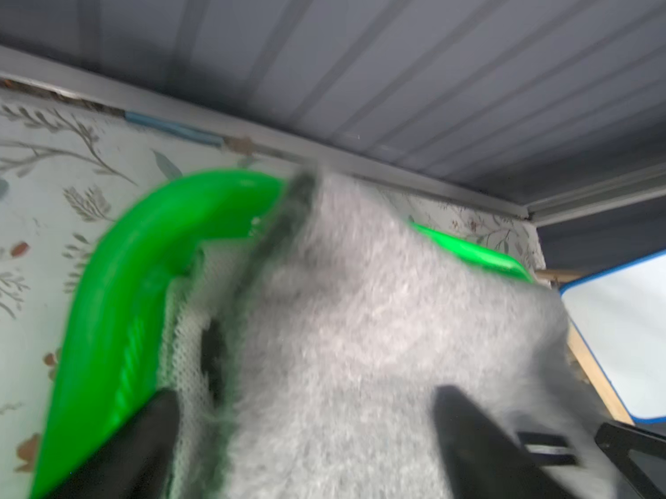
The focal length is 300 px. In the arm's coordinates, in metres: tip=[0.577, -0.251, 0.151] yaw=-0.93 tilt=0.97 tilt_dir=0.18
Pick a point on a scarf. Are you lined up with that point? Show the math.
Scarf: at (362, 335)
Going straight down, the gripper lands at: (270, 393)
Error right in the image ≈ 0.050 m
Error up in the image ≈ 0.022 m
Image right, in the arm's axes = (cos(yaw), sin(yaw)) = (cos(-0.93), sin(-0.93)) = (0.598, -0.802)
Image up, in the arm's axes = (-sin(yaw), cos(yaw)) = (0.802, 0.598)
Move = error right × image right + error up × image up = 0.050 × (0.598, -0.802) + 0.022 × (0.802, 0.598) = (0.048, -0.027) m
New position = tip + move = (0.577, -0.251) + (0.048, -0.027) = (0.625, -0.278) m
Length of the move = √(0.048² + (-0.027)²) = 0.055 m
Lined up (within 0.02 m)? 0.055 ≥ 0.02, so no
